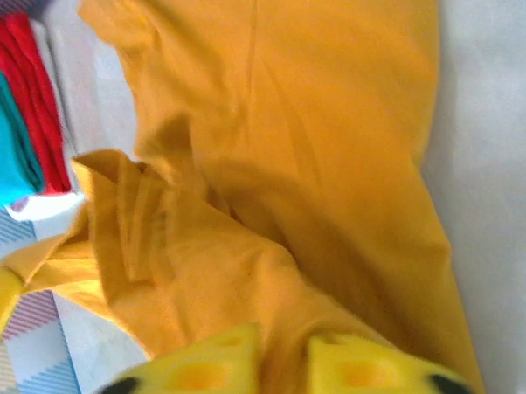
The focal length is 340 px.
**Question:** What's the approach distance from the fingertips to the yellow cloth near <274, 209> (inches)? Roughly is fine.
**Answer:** 4

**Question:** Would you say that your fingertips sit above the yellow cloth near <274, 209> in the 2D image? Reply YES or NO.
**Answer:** NO

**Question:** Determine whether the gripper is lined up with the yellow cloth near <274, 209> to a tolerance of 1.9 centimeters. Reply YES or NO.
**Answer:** YES

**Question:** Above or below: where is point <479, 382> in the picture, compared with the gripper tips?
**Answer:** below

